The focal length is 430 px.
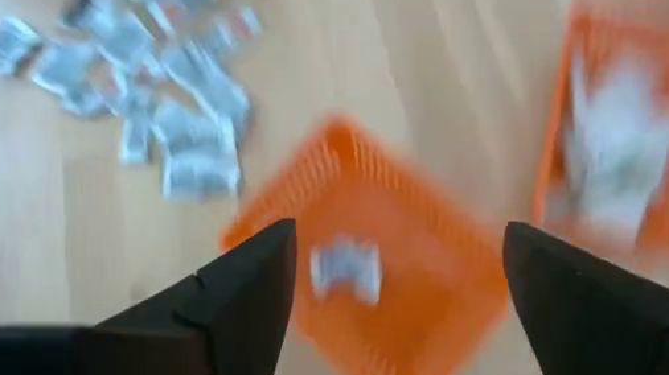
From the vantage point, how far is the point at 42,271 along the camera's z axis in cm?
34.0

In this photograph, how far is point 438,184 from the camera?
30.4cm

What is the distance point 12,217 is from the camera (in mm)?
356

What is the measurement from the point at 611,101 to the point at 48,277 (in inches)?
17.05

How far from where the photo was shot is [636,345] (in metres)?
0.058

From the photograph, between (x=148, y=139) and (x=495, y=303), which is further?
(x=148, y=139)

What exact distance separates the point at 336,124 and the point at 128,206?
178mm

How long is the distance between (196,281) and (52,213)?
33.9 centimetres

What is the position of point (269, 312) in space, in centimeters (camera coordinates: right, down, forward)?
(-1.3, 2.4, 8.5)

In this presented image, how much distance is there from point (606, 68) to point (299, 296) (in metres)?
0.271

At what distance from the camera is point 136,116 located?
0.356m

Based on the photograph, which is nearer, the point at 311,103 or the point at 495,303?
the point at 495,303

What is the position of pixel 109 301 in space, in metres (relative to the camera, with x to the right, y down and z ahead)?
(-0.166, 0.085, 0.327)

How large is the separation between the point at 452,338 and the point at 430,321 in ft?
0.076

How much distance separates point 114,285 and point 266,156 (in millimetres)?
148

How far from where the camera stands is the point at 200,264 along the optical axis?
32.2 cm

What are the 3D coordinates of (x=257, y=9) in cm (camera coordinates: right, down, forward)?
(-6.4, -14.9, 36.0)

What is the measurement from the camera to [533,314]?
0.088 metres

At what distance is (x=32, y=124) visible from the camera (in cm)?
37.3

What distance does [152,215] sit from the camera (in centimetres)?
33.5
